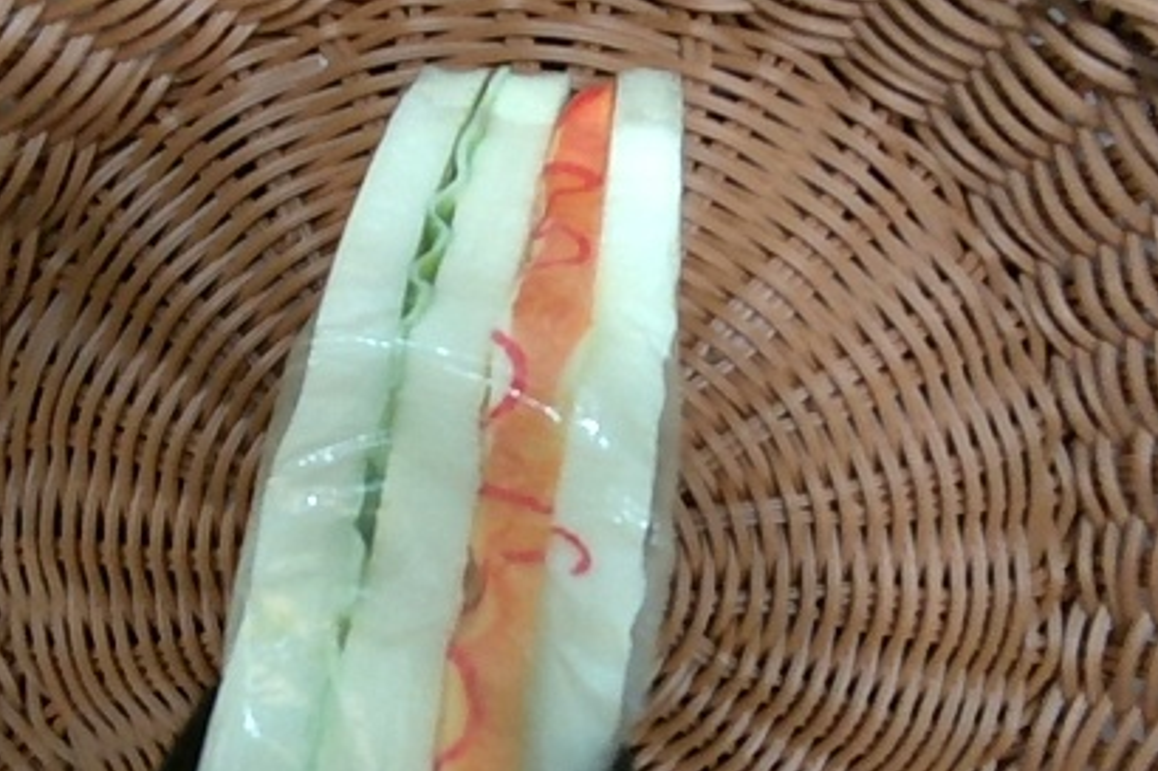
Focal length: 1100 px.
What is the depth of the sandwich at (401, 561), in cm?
14.1
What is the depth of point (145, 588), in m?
0.23
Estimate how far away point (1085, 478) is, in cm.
20.9
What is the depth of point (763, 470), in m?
0.21
